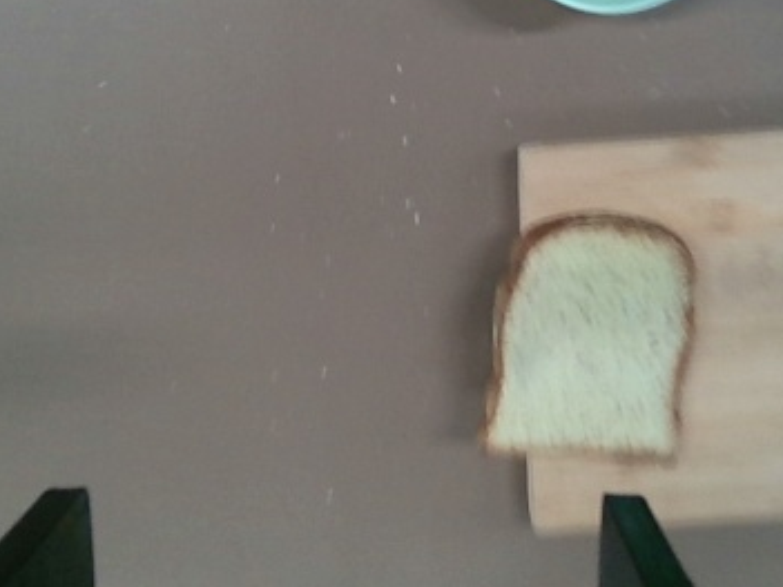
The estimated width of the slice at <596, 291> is 11 cm.
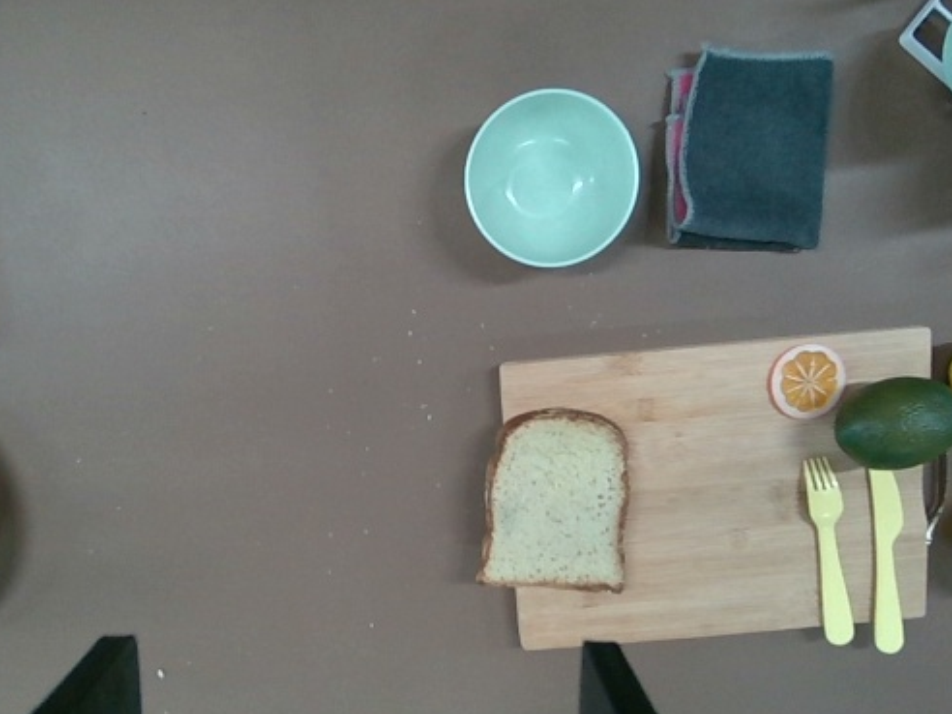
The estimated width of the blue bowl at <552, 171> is 12 cm.
